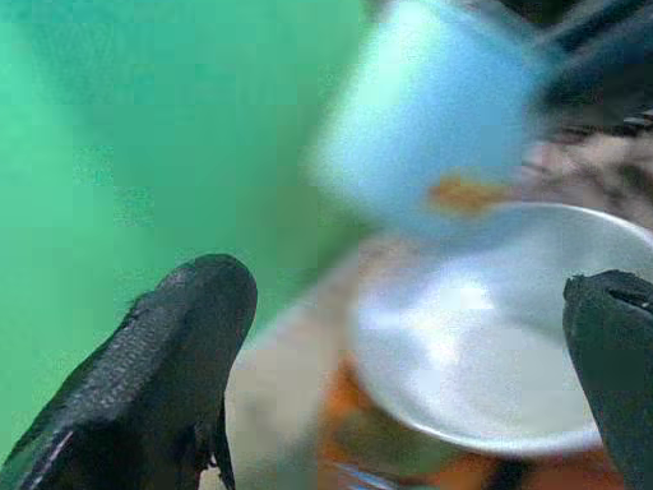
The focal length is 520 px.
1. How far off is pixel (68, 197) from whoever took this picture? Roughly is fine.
Somewhere near 29 centimetres.
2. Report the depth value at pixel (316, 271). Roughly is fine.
About 43 centimetres from the camera.
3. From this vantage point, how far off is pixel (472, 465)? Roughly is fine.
Estimated at 26 centimetres.
